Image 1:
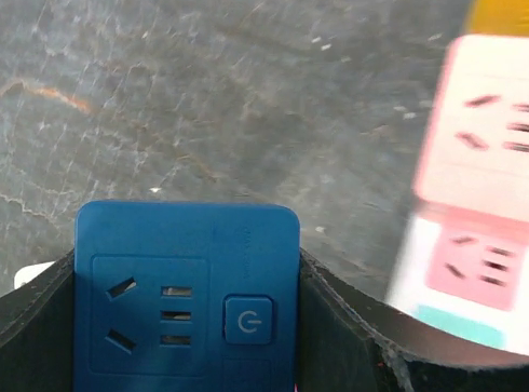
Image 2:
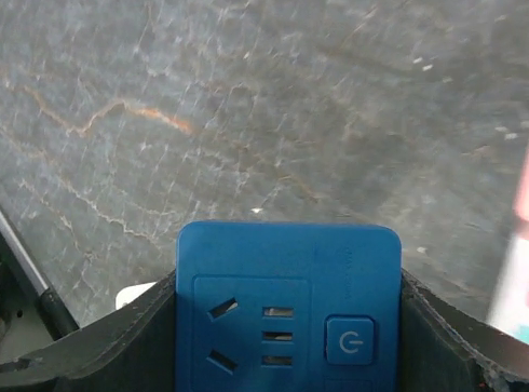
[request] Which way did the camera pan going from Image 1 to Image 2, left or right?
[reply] left
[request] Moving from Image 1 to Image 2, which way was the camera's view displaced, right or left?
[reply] left
